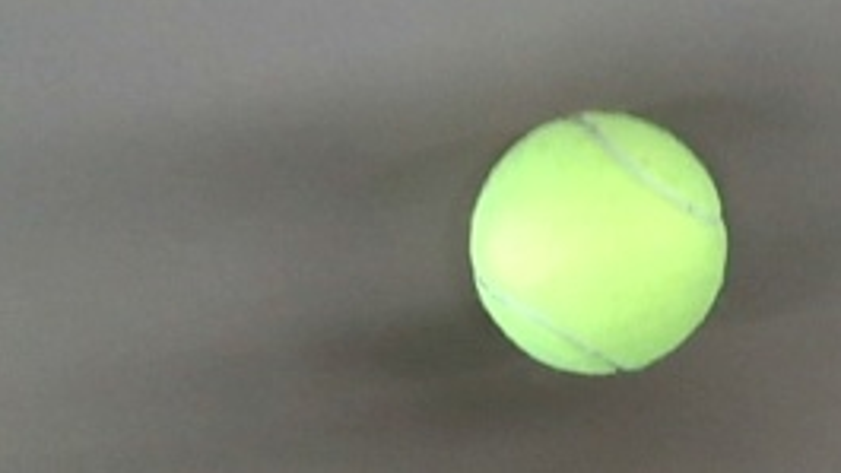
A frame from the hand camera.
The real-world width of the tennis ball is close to 63 mm.
